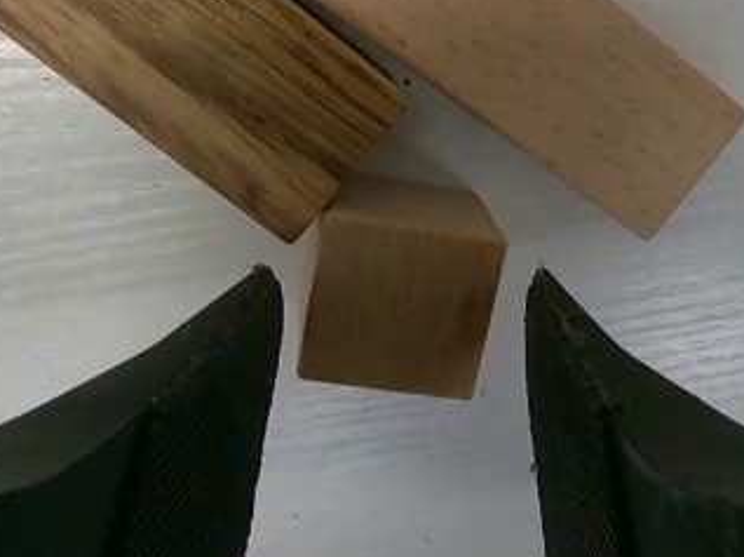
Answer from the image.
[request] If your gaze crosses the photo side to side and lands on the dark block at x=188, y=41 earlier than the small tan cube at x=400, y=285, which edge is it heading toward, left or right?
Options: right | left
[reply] right
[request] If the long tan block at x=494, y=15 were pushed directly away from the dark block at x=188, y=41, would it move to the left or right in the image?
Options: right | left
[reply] right
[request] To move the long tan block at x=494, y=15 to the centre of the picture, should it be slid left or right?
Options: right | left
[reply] left
